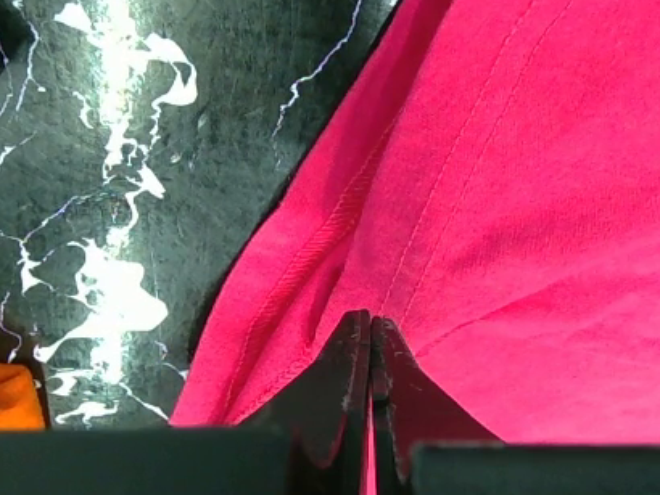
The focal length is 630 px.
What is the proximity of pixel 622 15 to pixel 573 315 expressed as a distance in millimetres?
102

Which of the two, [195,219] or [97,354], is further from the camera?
[97,354]

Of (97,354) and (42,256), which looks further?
(97,354)

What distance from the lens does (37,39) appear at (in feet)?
0.433

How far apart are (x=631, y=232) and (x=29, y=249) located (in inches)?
6.43

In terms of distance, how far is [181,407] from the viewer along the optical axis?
21.1 cm

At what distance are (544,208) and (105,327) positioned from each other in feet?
0.441

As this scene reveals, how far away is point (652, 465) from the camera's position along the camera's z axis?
0.031 metres

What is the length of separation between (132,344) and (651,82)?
16.6 cm

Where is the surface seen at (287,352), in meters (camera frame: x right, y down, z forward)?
(-0.012, 0.030, 0.181)

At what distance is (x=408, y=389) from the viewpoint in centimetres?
9.1

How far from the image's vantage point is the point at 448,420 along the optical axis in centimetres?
7.8

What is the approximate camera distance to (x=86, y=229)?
16.9 centimetres

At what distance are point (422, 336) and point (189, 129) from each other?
92 mm

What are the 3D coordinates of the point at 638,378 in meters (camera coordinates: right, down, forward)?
(0.117, 0.050, 0.230)

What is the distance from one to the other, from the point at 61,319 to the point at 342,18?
0.407ft

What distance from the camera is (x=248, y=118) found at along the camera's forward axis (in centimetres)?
14.8

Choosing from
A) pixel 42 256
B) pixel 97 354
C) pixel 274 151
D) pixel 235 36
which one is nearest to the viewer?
pixel 235 36

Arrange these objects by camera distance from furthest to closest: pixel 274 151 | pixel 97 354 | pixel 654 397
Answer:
pixel 654 397, pixel 97 354, pixel 274 151

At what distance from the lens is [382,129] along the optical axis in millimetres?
145

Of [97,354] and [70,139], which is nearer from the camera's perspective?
[70,139]

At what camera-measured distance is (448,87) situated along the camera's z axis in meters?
0.136

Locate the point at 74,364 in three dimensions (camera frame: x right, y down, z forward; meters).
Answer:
(-0.082, 0.038, 0.209)
